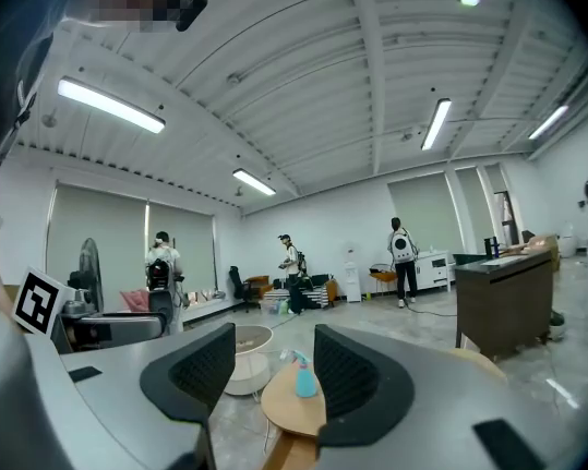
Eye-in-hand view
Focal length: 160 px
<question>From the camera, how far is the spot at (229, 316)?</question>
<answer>3.11 m</answer>
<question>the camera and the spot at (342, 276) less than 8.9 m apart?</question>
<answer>yes</answer>
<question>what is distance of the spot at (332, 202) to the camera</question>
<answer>3.97 m</answer>
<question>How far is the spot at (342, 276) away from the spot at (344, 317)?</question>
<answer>1.31 m</answer>
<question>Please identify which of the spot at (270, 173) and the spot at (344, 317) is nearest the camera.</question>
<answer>the spot at (344, 317)</answer>
